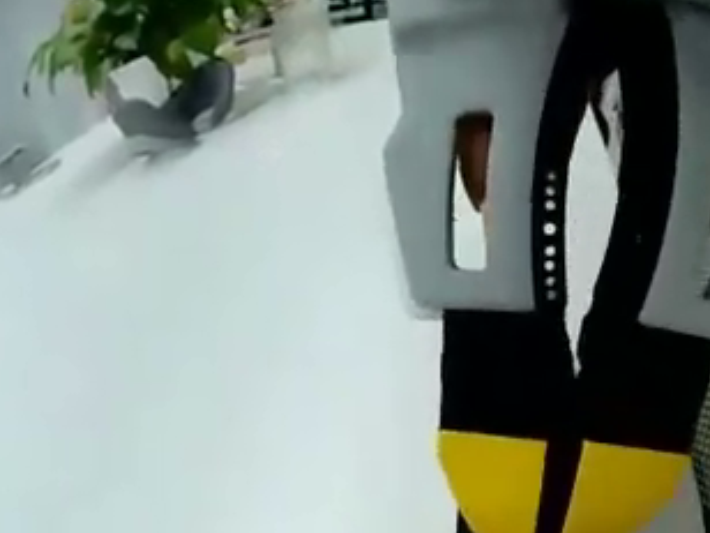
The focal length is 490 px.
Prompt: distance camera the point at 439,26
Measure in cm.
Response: 8.0 centimeters

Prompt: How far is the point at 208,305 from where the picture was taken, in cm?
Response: 27.1 centimeters

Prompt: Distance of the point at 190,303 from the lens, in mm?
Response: 279 millimeters

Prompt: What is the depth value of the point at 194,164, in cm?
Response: 49.9 centimeters

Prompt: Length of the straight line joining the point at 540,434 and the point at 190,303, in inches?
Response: 9.3 inches

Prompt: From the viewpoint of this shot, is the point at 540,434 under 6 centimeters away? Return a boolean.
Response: False

